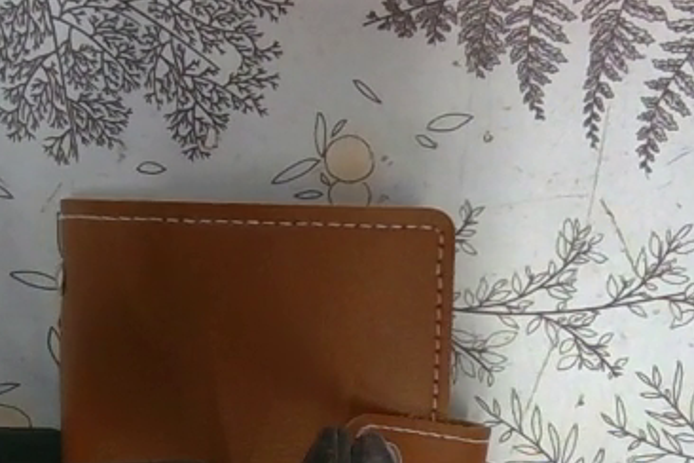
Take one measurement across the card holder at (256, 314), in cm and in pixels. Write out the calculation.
True size ≈ 7.8 cm
Edges: (61, 376), (447, 372)
Size in the image = √((447 - 61)² + (376 - 372)²) = 386 px
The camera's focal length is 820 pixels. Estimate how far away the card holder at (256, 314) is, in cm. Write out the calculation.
Depth = focal length × true size / size in the image = 820 × 7.8 / 386 = 16.6 cm
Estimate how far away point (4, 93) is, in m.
0.166
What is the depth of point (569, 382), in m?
0.179
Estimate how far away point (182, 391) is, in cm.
16.3
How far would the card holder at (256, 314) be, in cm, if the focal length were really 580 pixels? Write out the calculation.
Depth = focal length × true size / size in the image = 580 × 7.8 / 386 = 11.7 cm
